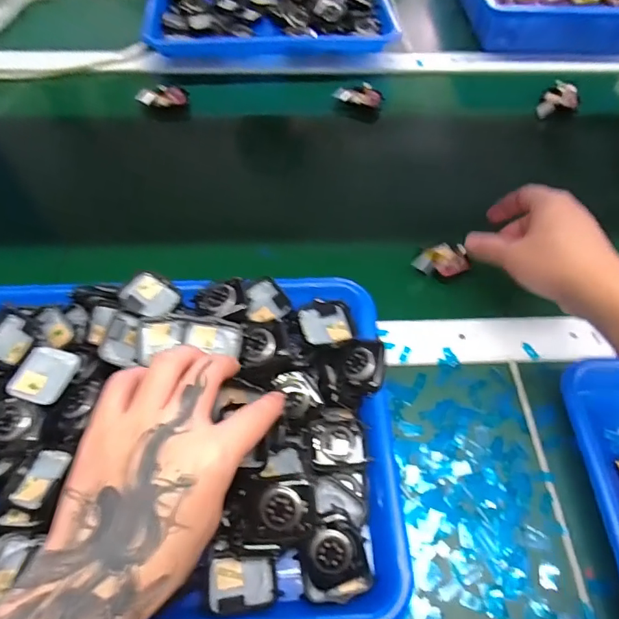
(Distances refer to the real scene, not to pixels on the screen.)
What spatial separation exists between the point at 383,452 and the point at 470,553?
0.086m

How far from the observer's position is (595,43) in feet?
2.101

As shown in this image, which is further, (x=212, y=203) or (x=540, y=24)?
(x=212, y=203)

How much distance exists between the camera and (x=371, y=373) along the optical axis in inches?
13.41

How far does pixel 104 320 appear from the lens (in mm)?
346

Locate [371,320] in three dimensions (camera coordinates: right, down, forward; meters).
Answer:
(0.050, 0.009, 0.379)

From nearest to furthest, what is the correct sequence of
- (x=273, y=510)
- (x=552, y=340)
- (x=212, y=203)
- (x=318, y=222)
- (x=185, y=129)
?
1. (x=273, y=510)
2. (x=552, y=340)
3. (x=185, y=129)
4. (x=212, y=203)
5. (x=318, y=222)

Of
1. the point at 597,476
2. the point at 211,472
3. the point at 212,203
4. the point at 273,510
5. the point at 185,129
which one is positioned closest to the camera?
the point at 211,472

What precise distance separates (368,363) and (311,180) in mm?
936

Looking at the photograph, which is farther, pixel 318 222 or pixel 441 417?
pixel 318 222

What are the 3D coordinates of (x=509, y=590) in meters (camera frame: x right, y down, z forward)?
(0.129, 0.182, 0.302)

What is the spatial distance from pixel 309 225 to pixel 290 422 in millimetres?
985

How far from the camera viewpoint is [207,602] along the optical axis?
0.276 meters

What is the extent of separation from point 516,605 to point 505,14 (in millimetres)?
653

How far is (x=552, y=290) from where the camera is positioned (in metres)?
0.331

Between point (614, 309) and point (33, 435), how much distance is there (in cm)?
38.0

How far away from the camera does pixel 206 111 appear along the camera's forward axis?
794mm

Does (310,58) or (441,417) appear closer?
(441,417)

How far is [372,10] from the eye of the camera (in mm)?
624

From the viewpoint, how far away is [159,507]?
0.215m

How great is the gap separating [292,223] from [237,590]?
1.052 metres

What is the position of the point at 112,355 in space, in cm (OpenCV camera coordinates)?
(-14.2, 3.3, 33.6)

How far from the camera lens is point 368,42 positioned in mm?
614
